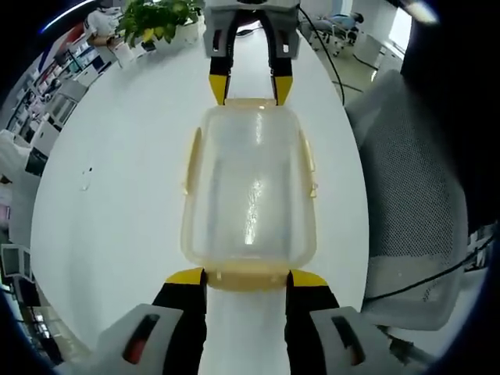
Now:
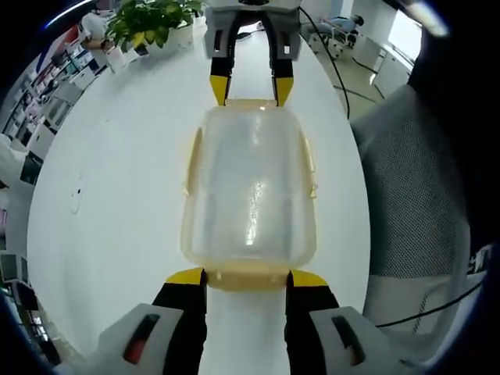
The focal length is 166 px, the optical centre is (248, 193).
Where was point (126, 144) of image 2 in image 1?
[139, 127]
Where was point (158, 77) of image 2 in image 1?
[166, 71]
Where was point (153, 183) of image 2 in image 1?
[165, 157]
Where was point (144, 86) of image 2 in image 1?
[153, 79]
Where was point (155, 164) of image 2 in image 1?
[167, 141]
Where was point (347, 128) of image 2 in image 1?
[339, 111]
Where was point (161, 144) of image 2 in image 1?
[172, 125]
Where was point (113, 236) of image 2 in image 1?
[123, 207]
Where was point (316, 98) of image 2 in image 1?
[311, 87]
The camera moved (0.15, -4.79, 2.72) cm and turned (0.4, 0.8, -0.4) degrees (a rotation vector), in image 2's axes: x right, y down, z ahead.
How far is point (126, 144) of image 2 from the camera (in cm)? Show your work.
Match in image 1: (139, 127)
Lens distortion: too large to triangulate
Estimated depth ≈ 26.6 cm
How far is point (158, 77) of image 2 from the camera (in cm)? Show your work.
Match in image 1: (166, 71)
Lens distortion: too large to triangulate
Estimated depth ≈ 35.3 cm
